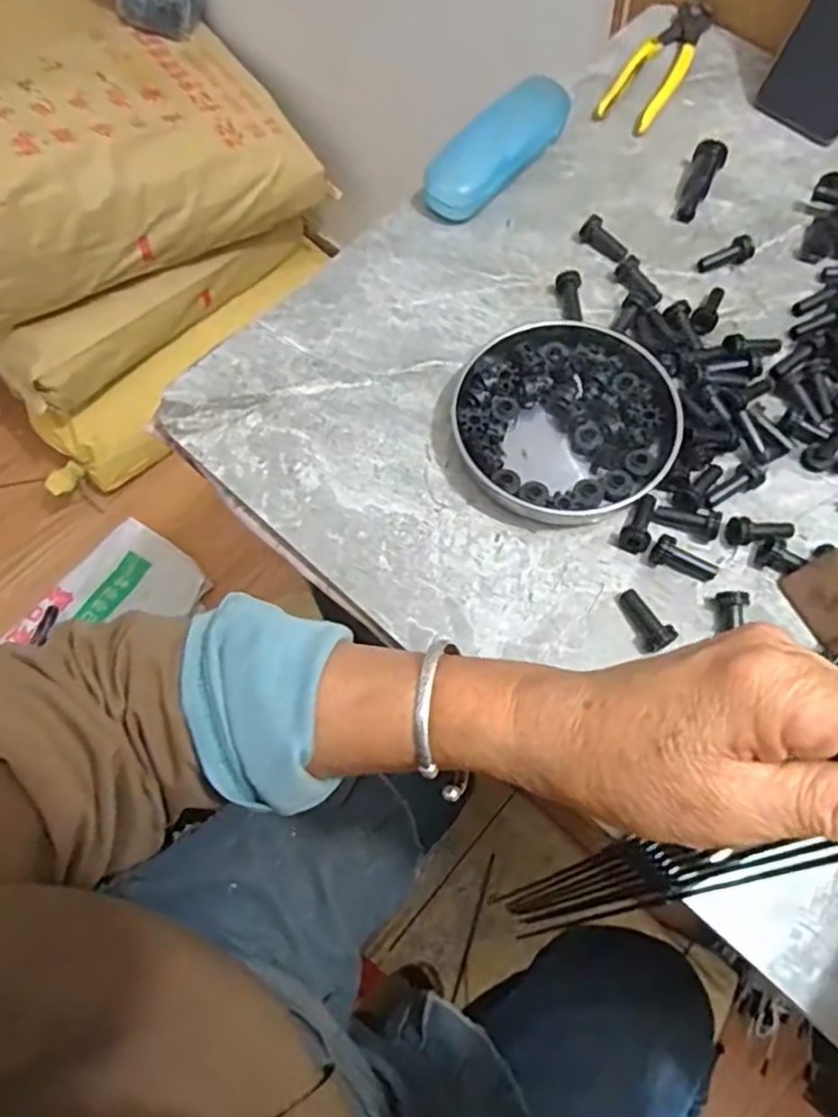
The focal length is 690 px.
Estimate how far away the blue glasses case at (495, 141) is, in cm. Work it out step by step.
Edges: (427, 210), (562, 86)
Real span ≈ 14.0 cm
Apparent span = √((562 − 427)² + (210 − 86)²) = 183 px
Depth = focal length × real span / apparent span = 690 × 14.0 / 183 = 52.8 cm
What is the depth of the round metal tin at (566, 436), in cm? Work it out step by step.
Edges: (450, 420), (683, 420)
Real span ≈ 15.0 cm
Apparent span = 683 − 450 = 233 px
Depth = focal length × real span / apparent span = 690 × 15.0 / 233 = 44.4 cm
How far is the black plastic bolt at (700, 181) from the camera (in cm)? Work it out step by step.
Edges: (717, 140), (676, 221)
Real span ≈ 6.9 cm
Apparent span = √((717 − 676)² + (221 − 140)²) = 91 px
Depth = focal length × real span / apparent span = 690 × 6.9 / 91 = 52.3 cm
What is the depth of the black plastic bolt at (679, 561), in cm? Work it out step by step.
Edges: (651, 547), (718, 570)
Real span ≈ 4.2 cm
Apparent span = √((718 − 651)² + (570 − 547)²) = 71 px
Depth = focal length × real span / apparent span = 690 × 4.2 / 71 = 40.8 cm
